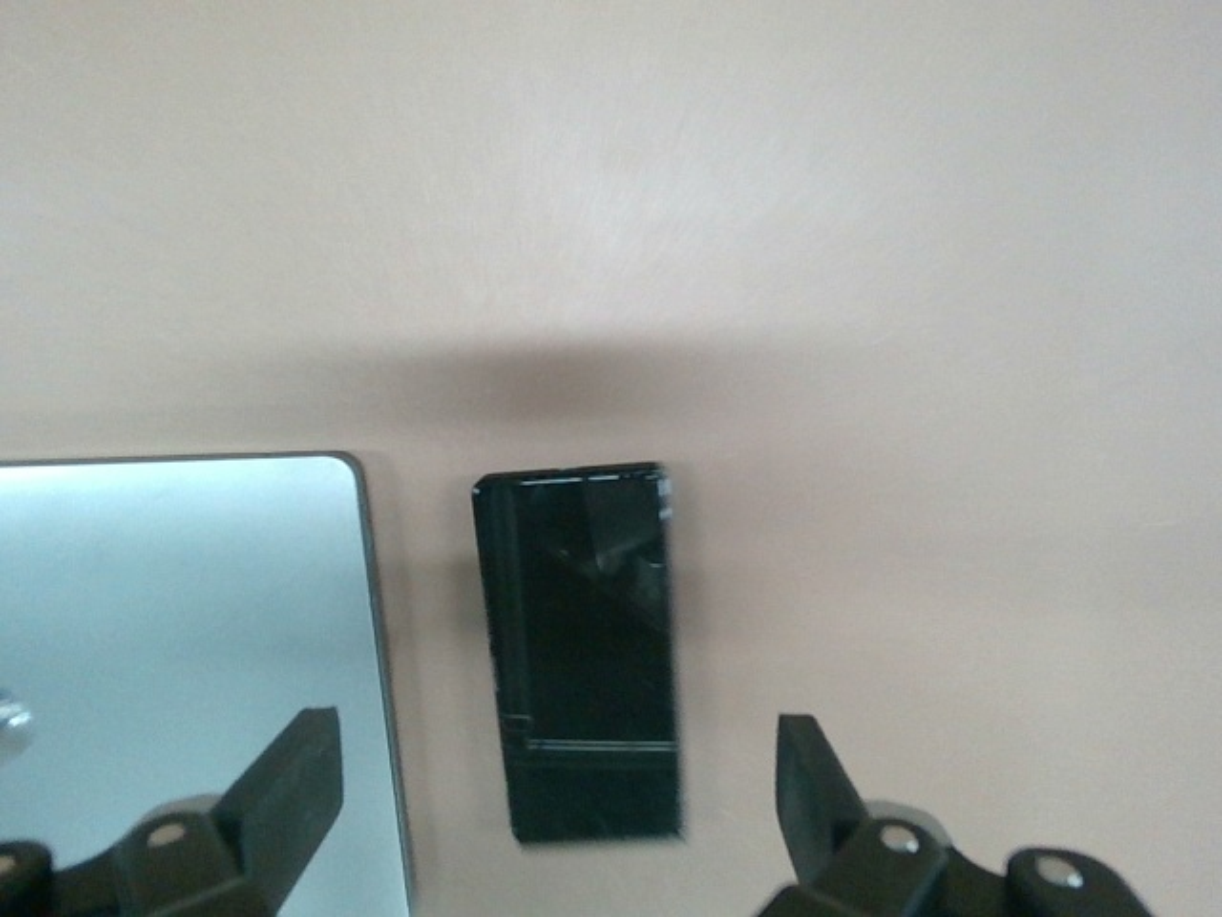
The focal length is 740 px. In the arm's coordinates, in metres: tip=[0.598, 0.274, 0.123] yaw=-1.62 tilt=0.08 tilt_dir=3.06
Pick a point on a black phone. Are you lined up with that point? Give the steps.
Black phone: at (575, 564)
Where the gripper would land: (584, 559)
Offset right in the picture ≈ -0.004 m
Offset up in the picture ≈ -0.002 m
Picture right, in the arm's axes = (cos(yaw), sin(yaw)) = (cos(-1.62), sin(-1.62)) = (-0.049, -0.999)
Picture up, in the arm's axes = (-sin(yaw), cos(yaw)) = (0.999, -0.049)
Move = offset right × picture right + offset up × picture up = -0.004 × (-0.049, -0.999) + (-0.002) × (0.999, -0.049) = (-0.002, 0.004) m
New position = tip + move = (0.598, 0.274) + (-0.002, 0.004) = (0.596, 0.278) m
Distance to move = √((-0.002)² + 0.004²) = 0.004 m
Lined up (within 0.02 m)? 0.004 < 0.02, so yes
